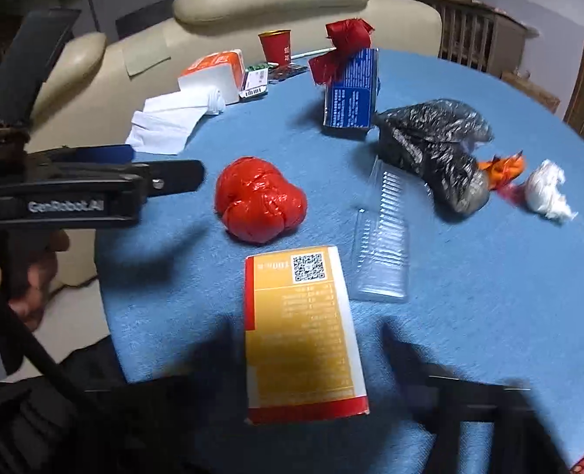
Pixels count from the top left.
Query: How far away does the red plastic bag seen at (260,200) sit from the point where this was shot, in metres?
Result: 0.175 metres
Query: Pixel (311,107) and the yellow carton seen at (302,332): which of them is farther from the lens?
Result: pixel (311,107)
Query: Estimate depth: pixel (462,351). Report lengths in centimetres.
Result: 13.2 centimetres
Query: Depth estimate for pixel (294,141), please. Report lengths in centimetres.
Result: 29.0 centimetres
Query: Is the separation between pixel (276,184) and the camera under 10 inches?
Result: yes
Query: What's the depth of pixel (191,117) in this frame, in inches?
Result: 13.0 inches
